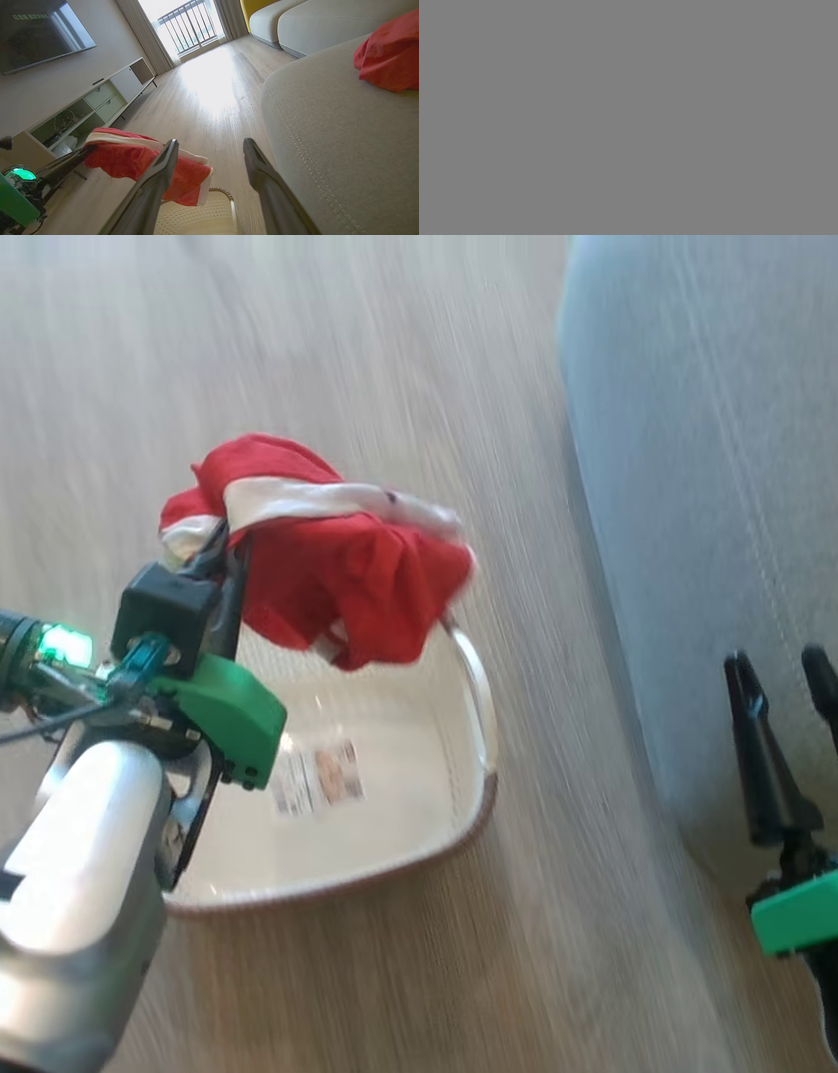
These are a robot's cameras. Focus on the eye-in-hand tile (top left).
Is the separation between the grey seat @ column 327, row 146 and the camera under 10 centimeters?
No
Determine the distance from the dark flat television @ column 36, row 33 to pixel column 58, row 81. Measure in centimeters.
44.5
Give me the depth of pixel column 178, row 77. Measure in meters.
2.517
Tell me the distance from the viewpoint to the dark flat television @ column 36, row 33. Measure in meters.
1.353
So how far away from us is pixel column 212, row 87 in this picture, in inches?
61.9
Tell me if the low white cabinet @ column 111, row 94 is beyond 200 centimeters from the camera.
No
